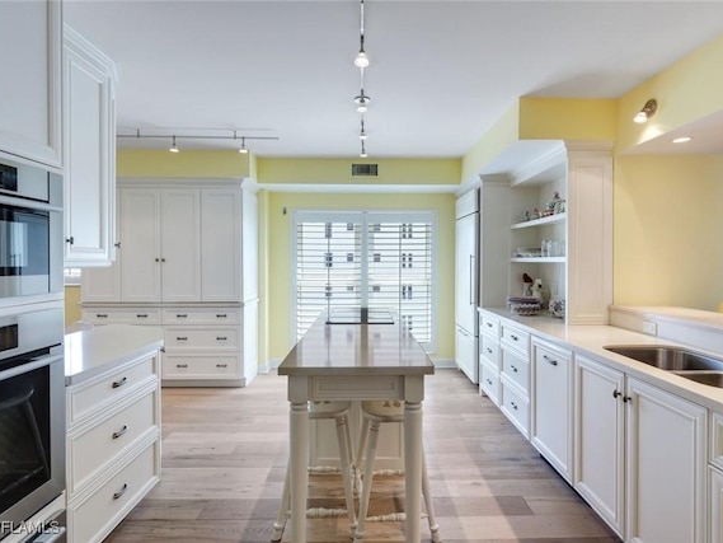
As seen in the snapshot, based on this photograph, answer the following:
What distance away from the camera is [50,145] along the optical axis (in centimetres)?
156

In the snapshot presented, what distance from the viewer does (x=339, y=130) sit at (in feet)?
12.7

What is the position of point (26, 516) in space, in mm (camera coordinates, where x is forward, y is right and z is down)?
(1446, -1132, 829)

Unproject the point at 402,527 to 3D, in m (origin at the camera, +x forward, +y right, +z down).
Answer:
(2.17, 0.22, 1.34)

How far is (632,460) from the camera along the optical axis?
73.2 inches

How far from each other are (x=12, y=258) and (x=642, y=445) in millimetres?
2564

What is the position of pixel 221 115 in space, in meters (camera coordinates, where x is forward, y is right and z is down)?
(3.52, -1.17, -1.31)

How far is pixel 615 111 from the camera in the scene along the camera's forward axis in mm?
3003

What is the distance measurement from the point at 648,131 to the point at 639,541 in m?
2.40

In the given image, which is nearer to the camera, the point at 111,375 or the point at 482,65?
the point at 111,375

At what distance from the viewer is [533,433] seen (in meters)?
2.95

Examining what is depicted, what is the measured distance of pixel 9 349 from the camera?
1372 mm

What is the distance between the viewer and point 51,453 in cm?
159

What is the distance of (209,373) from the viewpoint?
4.67m

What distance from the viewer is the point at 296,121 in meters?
3.64

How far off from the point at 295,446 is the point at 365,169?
3680 millimetres

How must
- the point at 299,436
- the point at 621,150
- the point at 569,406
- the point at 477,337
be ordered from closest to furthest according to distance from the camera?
the point at 299,436 → the point at 569,406 → the point at 621,150 → the point at 477,337

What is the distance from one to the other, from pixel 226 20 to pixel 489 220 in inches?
120

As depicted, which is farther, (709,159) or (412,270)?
(412,270)

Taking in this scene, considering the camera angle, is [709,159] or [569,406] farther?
[709,159]

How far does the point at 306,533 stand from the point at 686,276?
3.12 metres

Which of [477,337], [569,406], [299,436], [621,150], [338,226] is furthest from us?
[338,226]

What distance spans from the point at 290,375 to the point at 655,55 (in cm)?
273
